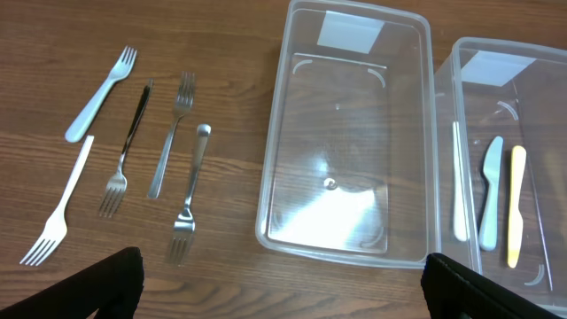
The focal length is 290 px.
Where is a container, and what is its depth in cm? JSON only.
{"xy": [500, 78], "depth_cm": 43.0}
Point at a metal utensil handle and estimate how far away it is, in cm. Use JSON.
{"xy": [204, 129], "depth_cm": 40.4}
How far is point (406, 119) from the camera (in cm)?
43.6
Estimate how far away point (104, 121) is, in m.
0.396
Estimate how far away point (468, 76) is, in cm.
42.9
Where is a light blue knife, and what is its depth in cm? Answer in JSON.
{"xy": [491, 168], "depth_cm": 40.9}
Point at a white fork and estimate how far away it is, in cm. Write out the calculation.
Pixel: (120, 70)
Endpoints: (70, 141), (134, 50)
Size in the image = √((134 - 70)² + (141 - 50)²) = 111 px
Physical size ≈ 16.2 cm
Distance from the camera = focal length × physical size / size in the image = 290 × 16.2 / 111 = 42.3 cm
